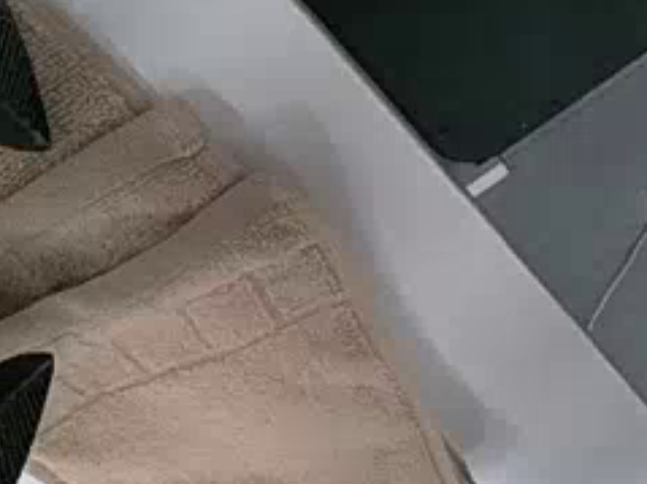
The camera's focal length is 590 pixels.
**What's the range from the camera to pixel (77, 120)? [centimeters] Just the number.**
17.9

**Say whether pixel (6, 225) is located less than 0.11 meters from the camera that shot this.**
Nope

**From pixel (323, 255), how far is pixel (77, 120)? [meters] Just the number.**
0.098

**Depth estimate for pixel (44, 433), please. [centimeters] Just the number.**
24.1

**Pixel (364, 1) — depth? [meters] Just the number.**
0.631

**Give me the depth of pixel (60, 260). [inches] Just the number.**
8.0

